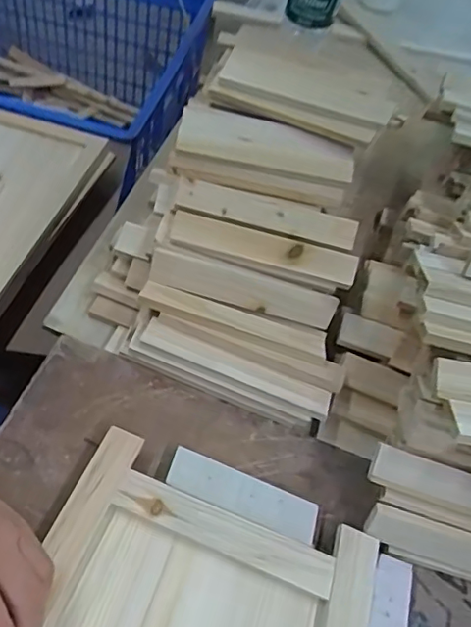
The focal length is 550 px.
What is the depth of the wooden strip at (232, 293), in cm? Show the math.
Edges: (151, 261), (333, 316)
True span ≈ 16.0 cm
Span in pixels = √((333 - 151)² + (316 - 261)²) = 190 px
Distance from the camera = focal length × true span / span in pixels = 550 × 16.0 / 190 = 46.3 cm
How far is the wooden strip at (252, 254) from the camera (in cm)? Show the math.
Edges: (169, 228), (354, 276)
True span ≈ 16.1 cm
Span in pixels = √((354 - 169)² + (276 - 228)²) = 191 px
Distance from the camera = focal length × true span / span in pixels = 550 × 16.1 / 191 = 46.4 cm
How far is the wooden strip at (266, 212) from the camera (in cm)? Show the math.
Edges: (176, 190), (355, 237)
True span ≈ 15.9 cm
Span in pixels = √((355 - 176)² + (237 - 190)²) = 185 px
Distance from the camera = focal length × true span / span in pixels = 550 × 15.9 / 185 = 47.3 cm
